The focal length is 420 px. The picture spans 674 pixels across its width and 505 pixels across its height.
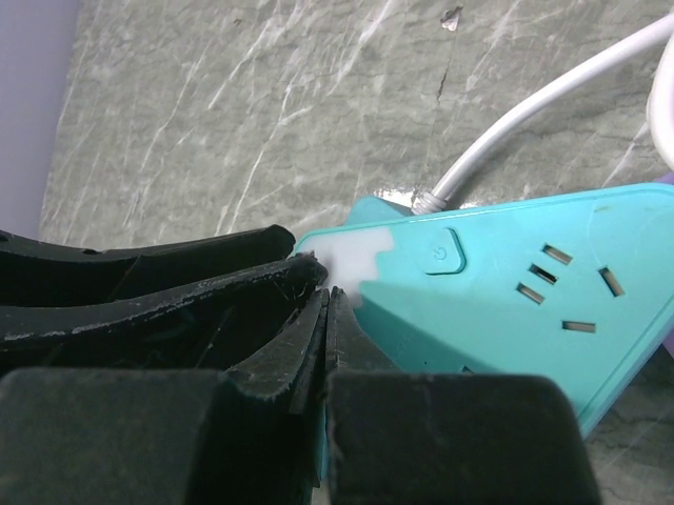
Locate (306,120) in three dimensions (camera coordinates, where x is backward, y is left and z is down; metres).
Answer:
(-0.259, 0.024, -0.081)

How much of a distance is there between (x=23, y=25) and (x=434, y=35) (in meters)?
0.55

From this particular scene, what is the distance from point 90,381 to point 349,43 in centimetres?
25.1

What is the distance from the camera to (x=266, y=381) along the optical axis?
0.239 ft

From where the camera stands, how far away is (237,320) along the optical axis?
14.2cm

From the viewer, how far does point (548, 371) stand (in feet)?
0.36

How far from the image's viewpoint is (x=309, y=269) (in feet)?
0.50

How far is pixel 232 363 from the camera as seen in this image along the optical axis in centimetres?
14.4

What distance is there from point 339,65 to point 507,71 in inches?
4.00

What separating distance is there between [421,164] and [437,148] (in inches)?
0.43

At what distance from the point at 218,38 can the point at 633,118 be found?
291 millimetres

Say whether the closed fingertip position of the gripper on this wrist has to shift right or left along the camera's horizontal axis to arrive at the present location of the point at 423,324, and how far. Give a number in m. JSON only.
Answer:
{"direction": "right", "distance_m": 0.031}

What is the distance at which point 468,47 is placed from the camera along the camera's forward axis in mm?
201

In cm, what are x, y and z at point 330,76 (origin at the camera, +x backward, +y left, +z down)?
(-25.2, 0.9, -10.6)

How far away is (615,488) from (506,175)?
0.13 m

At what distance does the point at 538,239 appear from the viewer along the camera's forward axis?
0.11m

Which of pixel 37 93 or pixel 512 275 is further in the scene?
pixel 37 93

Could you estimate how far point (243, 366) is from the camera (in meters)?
0.08

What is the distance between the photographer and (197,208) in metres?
0.32

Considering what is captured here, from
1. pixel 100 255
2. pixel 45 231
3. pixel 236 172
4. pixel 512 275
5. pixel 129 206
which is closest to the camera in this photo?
pixel 512 275

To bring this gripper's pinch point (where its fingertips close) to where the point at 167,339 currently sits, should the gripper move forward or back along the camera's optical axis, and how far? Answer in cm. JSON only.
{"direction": "back", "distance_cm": 1.8}

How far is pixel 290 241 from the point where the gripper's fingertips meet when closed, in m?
0.05

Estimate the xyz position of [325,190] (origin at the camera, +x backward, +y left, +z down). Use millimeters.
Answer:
(-246, 11, -35)

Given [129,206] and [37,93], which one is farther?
[37,93]

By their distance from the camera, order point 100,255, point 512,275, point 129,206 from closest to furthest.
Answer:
point 512,275
point 100,255
point 129,206

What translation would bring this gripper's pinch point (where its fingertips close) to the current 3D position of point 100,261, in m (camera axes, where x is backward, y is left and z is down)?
(-0.009, 0.089, -0.014)

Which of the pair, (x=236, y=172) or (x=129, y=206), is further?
(x=129, y=206)
